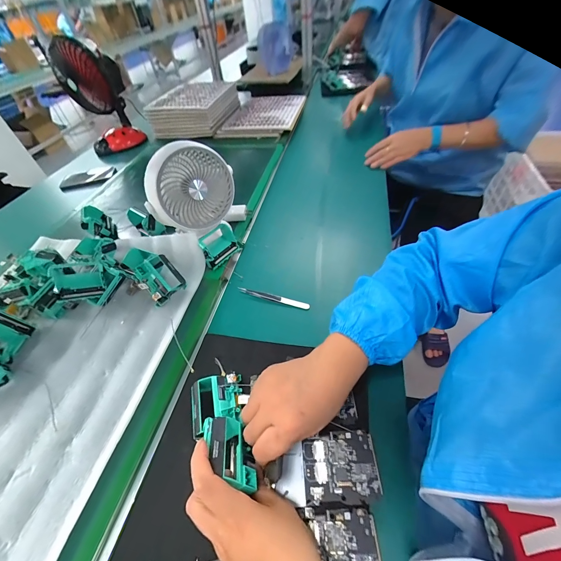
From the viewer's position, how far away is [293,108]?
3.549ft

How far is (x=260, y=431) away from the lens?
269 millimetres

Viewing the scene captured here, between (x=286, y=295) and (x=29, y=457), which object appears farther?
(x=286, y=295)

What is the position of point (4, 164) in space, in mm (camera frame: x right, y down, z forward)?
(-1451, -607, 1440)

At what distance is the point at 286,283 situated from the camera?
4.518ft

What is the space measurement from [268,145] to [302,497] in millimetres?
900

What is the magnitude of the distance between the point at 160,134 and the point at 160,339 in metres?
0.907

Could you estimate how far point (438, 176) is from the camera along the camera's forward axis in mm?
937

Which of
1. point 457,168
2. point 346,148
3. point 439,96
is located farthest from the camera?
point 346,148

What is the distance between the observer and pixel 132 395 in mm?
367

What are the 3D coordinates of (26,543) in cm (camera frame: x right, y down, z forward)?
(-25.5, 26.4, 27.6)

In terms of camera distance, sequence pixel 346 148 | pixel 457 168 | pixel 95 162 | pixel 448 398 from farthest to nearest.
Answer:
1. pixel 346 148
2. pixel 95 162
3. pixel 457 168
4. pixel 448 398

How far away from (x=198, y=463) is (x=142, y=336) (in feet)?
0.797

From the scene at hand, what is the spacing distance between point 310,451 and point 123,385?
261 millimetres

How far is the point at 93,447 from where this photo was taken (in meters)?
0.329

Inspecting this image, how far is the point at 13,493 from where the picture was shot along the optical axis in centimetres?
30.7

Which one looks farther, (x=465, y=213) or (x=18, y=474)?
(x=465, y=213)

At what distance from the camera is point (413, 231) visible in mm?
1213

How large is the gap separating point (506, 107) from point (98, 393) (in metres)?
1.050

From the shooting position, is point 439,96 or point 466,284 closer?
point 466,284

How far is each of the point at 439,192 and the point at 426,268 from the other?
821mm

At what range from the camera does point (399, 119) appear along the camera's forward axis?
3.369 ft

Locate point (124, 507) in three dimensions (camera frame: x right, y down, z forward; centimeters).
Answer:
(-17.5, 25.4, 30.8)
